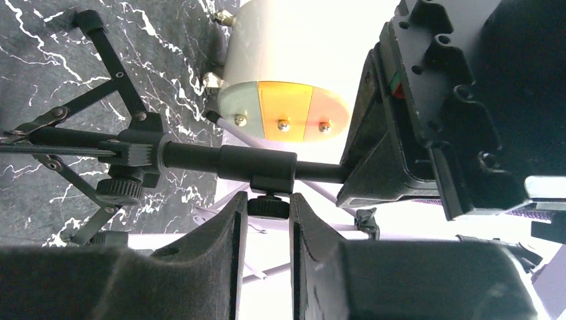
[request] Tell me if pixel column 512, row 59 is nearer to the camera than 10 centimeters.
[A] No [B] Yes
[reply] B
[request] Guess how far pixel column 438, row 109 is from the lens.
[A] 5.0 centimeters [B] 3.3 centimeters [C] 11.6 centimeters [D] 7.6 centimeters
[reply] D
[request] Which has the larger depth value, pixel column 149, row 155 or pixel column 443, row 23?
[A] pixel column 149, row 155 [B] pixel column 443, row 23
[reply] A
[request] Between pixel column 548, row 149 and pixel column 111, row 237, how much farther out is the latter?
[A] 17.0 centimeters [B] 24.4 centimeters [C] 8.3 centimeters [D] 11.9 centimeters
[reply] A
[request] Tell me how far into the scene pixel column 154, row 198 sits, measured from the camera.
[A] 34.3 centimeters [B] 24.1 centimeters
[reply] A
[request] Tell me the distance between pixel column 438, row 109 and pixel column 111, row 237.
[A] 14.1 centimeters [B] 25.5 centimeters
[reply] B
